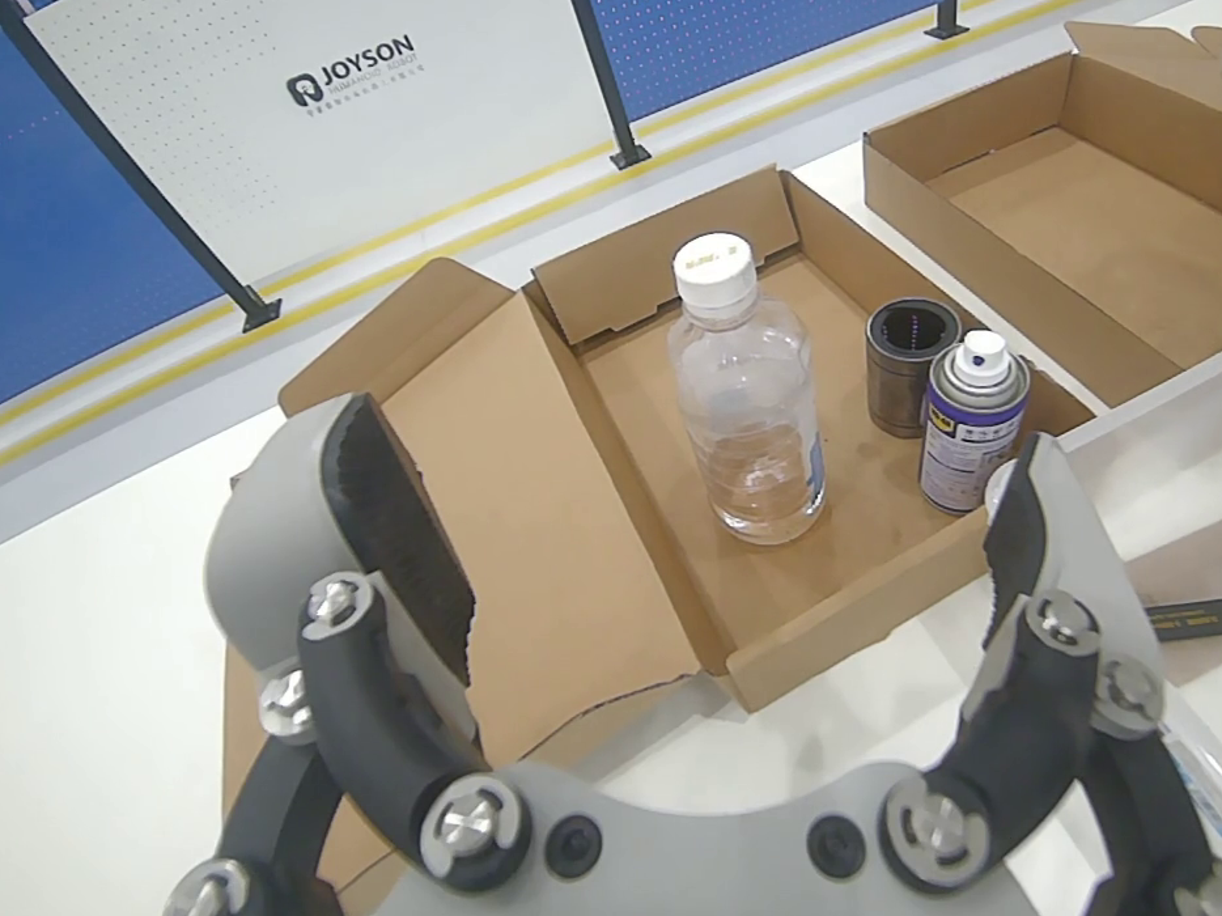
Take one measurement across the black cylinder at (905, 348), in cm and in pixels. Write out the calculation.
Real size ≈ 8.0 cm
Opposite edges: (877, 425), (924, 299)
Size in pixels = √((924 - 877)² + (425 - 299)²) = 134 px
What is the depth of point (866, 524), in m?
0.352
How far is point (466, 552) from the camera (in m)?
0.333
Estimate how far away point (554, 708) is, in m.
0.263
